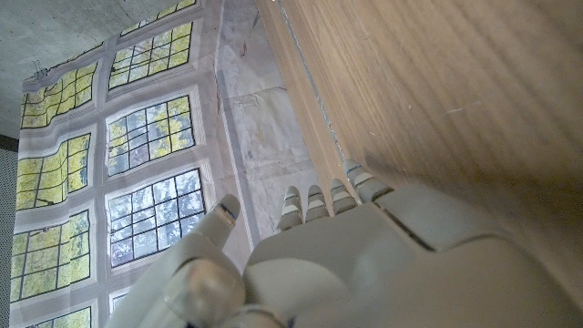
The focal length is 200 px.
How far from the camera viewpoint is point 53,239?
1.953 ft

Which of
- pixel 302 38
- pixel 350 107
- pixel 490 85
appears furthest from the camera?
pixel 302 38

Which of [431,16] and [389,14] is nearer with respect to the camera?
[431,16]

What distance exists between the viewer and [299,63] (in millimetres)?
360

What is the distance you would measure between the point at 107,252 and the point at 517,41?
2.492ft

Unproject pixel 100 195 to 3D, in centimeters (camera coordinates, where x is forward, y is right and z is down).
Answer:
(57.8, -53.1, 6.9)

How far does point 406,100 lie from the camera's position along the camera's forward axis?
0.125 metres

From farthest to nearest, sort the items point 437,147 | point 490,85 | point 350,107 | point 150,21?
point 150,21
point 350,107
point 437,147
point 490,85

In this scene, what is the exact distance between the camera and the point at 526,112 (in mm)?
69

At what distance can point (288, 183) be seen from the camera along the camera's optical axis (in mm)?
544

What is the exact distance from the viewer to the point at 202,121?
598mm

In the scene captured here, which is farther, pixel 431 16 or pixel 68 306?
pixel 68 306

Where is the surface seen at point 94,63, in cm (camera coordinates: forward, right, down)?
(73.2, -69.6, -35.2)

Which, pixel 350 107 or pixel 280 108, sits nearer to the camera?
pixel 350 107

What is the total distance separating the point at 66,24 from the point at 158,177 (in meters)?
0.823

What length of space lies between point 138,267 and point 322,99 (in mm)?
573

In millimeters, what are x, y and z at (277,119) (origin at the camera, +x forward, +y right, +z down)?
(595, -28, -133)

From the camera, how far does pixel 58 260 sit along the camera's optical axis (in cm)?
57.8

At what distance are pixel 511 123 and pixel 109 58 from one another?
102.6cm

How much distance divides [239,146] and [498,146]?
541 millimetres

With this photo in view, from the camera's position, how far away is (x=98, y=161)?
60.8 centimetres

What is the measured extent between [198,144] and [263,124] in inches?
7.65

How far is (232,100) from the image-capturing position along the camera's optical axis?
0.613 m
